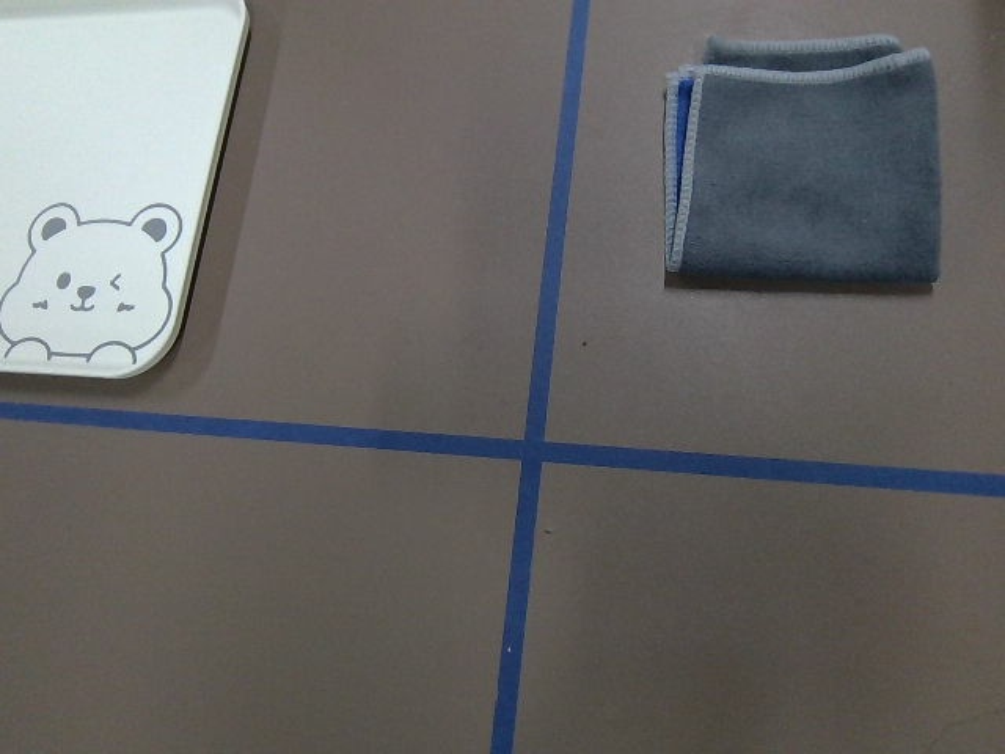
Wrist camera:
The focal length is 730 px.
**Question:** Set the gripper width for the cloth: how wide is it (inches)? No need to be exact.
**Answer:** 5 inches

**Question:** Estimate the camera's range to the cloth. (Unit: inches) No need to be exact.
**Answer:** 14 inches

